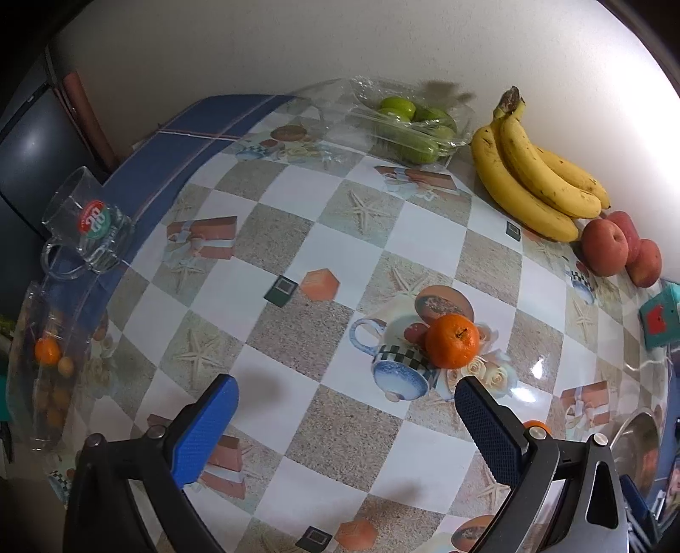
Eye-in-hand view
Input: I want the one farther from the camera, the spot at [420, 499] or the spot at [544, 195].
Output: spot at [544, 195]
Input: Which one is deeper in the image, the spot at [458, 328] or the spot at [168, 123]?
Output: spot at [168, 123]
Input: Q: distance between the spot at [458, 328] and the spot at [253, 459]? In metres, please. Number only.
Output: 0.173
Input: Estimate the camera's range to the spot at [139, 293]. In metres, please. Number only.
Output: 0.207
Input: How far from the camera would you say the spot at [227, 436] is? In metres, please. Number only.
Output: 0.163
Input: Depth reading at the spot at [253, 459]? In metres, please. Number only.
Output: 0.157
